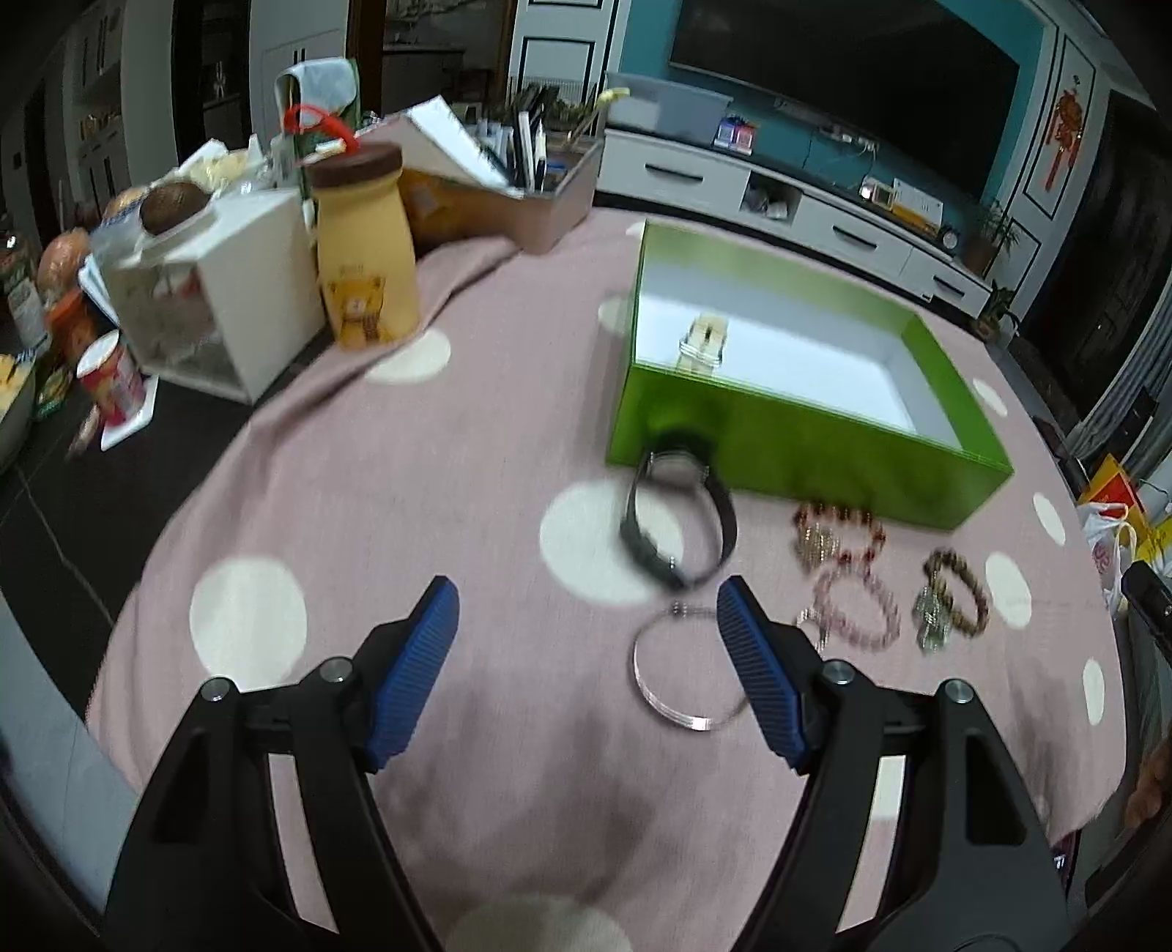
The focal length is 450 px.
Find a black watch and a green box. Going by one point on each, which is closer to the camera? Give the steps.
Black watch: at (677, 464), depth ~ 22.6 cm
Green box: at (832, 395), depth ~ 32.6 cm
Depths: 22.6 < 32.6
Closer: black watch
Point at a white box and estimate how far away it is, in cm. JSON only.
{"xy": [217, 305], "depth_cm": 18.5}
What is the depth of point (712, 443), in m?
0.22
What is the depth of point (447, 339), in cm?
30.4
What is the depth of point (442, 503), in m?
0.22
